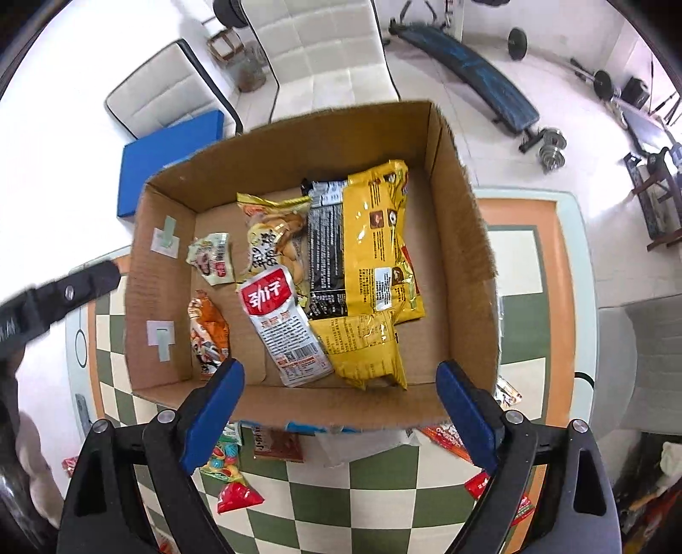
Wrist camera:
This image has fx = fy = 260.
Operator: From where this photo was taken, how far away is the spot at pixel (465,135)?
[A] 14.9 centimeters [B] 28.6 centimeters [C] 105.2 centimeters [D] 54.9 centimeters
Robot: [C]
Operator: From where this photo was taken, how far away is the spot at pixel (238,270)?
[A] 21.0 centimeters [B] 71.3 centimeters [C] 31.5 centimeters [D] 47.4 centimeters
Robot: [C]
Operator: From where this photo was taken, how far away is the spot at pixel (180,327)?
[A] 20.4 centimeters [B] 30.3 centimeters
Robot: [B]
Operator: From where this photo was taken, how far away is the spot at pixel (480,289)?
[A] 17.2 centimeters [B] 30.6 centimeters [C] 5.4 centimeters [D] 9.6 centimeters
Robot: [A]
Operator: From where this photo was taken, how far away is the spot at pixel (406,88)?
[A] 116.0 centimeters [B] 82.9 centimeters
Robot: [A]
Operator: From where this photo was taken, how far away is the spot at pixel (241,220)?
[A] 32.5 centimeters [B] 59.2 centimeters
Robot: [A]
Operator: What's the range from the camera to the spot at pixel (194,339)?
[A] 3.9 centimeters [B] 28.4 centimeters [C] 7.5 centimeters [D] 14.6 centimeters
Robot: [B]
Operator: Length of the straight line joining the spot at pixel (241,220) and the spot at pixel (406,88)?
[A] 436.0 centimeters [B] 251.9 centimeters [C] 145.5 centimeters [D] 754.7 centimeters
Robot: [C]
